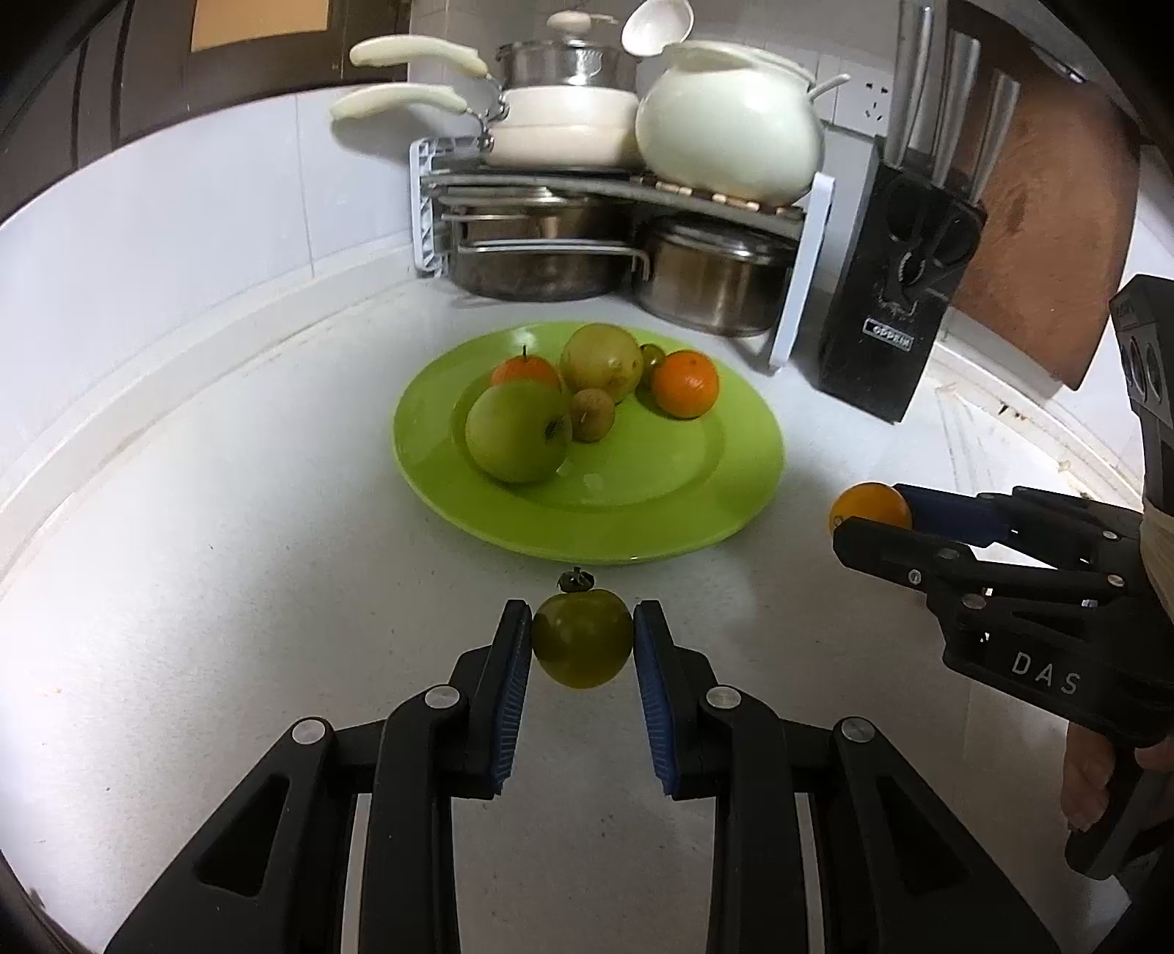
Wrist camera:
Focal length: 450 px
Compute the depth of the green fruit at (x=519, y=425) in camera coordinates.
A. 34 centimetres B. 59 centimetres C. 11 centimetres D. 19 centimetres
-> D
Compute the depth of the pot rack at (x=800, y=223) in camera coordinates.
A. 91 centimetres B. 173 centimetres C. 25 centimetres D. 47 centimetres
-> C
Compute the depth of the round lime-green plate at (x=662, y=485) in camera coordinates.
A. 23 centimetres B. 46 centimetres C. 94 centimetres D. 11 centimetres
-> A
